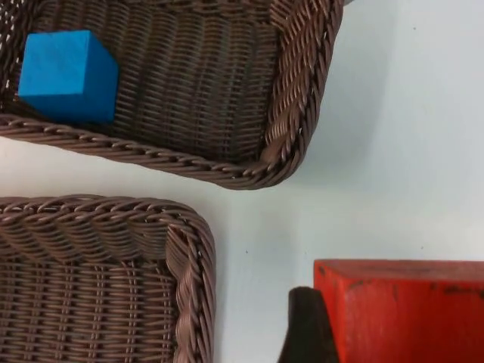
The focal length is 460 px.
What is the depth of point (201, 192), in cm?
35.6
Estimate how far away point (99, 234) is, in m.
0.31
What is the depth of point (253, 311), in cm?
32.5
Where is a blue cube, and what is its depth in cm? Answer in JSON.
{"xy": [68, 82], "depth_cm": 32.1}
